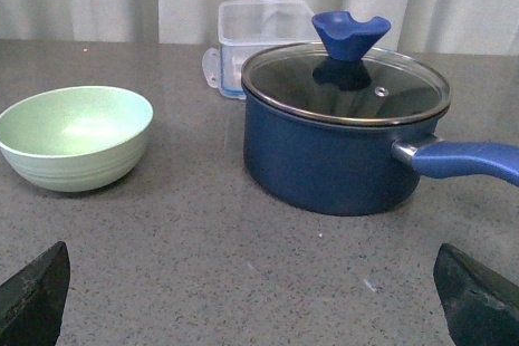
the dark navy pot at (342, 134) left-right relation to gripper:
Right.
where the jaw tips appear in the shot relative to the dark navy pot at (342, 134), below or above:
Below.
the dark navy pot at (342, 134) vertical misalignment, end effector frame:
0.074 m down.
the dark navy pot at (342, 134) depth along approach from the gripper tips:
0.201 m.
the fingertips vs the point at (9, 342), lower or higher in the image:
Higher.
